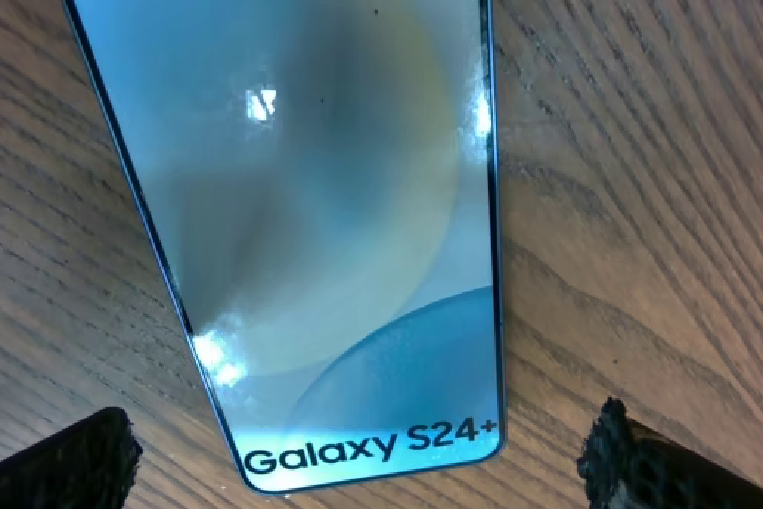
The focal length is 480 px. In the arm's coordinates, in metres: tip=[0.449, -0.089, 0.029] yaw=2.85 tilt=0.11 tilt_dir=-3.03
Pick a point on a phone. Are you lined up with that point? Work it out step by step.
Phone: at (300, 109)
Spot straight below the gripper: (354, 360)
Error right in the image ≈ -0.011 m
Error up in the image ≈ 0.059 m
Image right, in the arm's axes = (cos(yaw), sin(yaw)) = (cos(2.85), sin(2.85)) = (-0.958, 0.287)
Image up, in the arm's axes = (-sin(yaw), cos(yaw)) = (-0.287, -0.958)
Move = error right * image right + error up * image up = -0.011 * (-0.958, 0.287) + 0.059 * (-0.287, -0.958) = (-0.006, -0.060) m
New position = tip + move = (0.449, -0.089) + (-0.006, -0.060) = (0.443, -0.149) m
Distance to move = sqrt((-0.006)^2 + (-0.060)^2) = 0.060 m
Lined up (within 0.02 m)? 0.060 >= 0.02, so no
